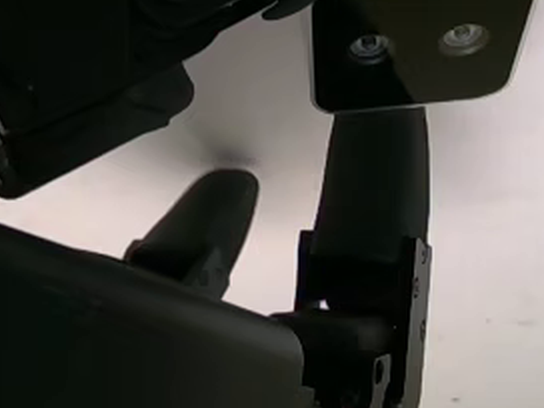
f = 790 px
The depth of pixel (229,157) is 9 inches.
In camera coordinates, pixel (497,63) has a depth of 6 inches.
From the lens, pixel (471,129) is about 9 inches away.
Seen from the camera, pixel (113,179) lies at a depth of 9 inches.
The distance from the camera to pixel (441,107) is 8 inches.
For pixel (13,393) versus pixel (487,51), closer to the camera is pixel (13,393).
